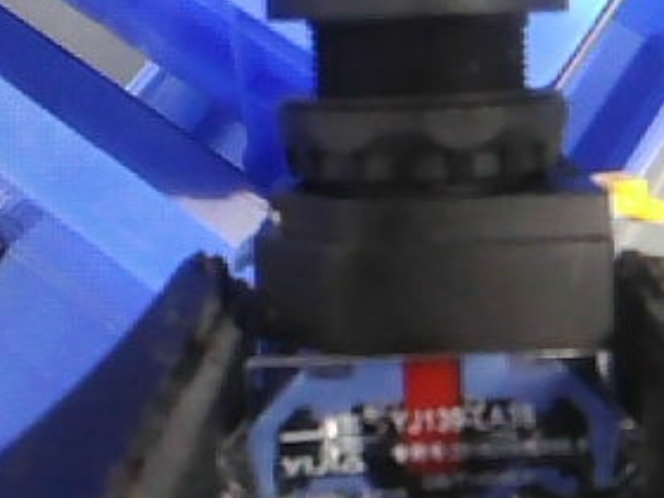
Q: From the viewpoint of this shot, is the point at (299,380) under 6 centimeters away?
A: No
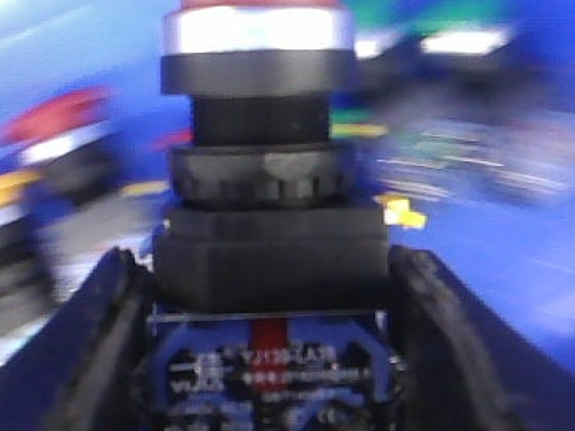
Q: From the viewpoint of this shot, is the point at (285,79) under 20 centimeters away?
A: Yes
